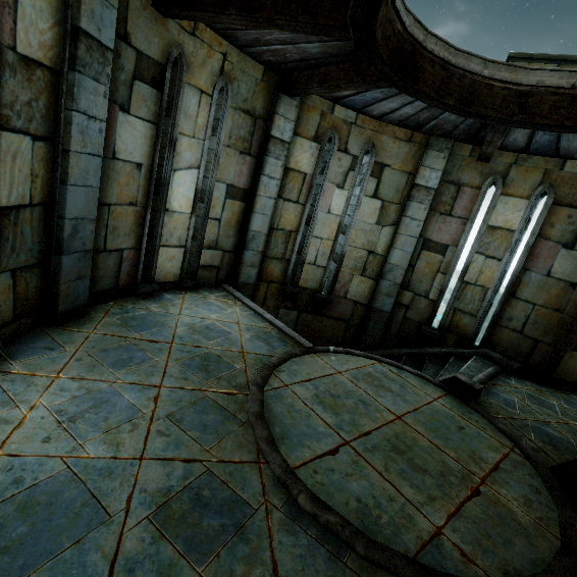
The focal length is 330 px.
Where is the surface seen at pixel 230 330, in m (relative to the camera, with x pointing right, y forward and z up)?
(-0.89, 5.07, -0.65)

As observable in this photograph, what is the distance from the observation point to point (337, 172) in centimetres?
713

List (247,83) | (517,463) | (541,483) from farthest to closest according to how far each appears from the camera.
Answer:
(247,83), (517,463), (541,483)

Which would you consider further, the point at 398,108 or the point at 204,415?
the point at 398,108

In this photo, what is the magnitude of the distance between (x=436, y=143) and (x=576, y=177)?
2.58m

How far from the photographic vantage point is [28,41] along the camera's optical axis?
9.19ft

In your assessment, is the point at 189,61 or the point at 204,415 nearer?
the point at 204,415

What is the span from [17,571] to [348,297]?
703 cm

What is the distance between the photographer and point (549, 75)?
4.02 metres

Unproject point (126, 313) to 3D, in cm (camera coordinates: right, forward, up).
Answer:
(-232, 473, -36)

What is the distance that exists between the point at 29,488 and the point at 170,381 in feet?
4.85

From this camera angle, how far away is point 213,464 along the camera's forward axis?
8.74 ft

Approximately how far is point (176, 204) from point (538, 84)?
5311 millimetres

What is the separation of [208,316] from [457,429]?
3.89 meters

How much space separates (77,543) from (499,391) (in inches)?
237

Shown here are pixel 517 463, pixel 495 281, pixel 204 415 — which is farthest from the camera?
pixel 495 281

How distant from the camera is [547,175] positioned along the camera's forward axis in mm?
6178

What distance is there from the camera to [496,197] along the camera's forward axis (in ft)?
21.9

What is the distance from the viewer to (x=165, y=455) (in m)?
2.63

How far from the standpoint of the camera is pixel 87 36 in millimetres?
3209

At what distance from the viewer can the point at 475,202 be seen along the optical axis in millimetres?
6896

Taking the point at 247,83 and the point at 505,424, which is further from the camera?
the point at 247,83

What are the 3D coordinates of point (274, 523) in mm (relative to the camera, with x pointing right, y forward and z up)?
(-97, 2321, -1669)
